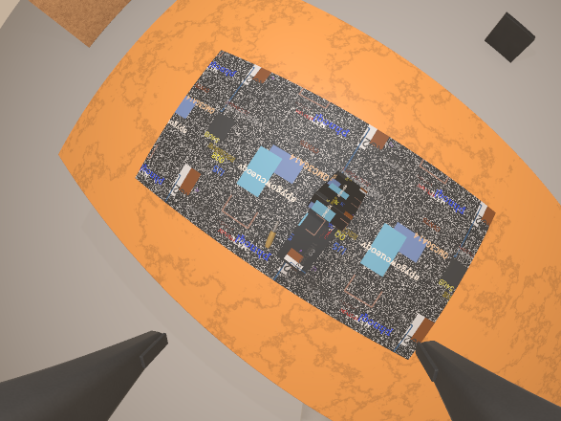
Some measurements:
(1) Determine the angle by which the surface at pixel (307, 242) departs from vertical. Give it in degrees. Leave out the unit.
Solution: 90
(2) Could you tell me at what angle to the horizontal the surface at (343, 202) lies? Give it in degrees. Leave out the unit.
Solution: 56
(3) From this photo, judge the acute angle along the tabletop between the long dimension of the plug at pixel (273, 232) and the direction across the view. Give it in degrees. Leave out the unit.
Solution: 66
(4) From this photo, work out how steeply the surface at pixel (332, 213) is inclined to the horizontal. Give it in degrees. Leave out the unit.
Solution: 33
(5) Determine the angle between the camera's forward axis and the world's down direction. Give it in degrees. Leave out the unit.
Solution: 9
